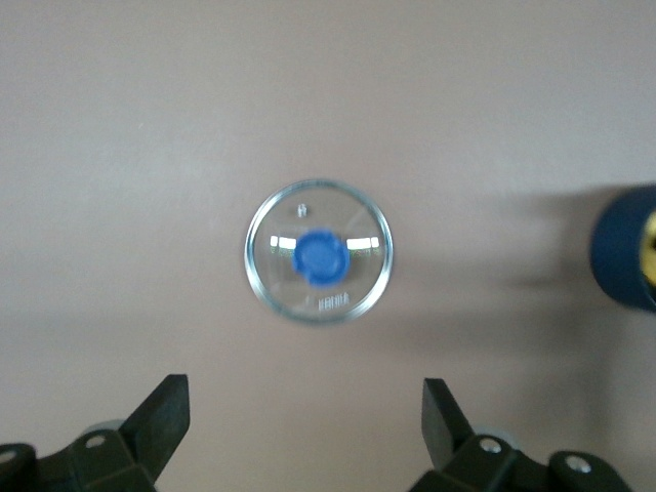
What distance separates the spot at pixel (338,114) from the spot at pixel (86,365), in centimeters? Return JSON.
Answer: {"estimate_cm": 42.0}
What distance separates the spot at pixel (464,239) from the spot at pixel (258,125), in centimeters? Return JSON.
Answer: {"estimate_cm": 27.9}
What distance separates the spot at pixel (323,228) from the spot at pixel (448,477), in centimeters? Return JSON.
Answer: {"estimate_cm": 39.2}
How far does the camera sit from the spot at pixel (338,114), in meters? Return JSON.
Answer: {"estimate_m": 0.461}
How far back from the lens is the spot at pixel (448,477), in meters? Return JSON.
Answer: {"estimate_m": 0.087}
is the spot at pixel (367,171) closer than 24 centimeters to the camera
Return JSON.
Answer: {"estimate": false}
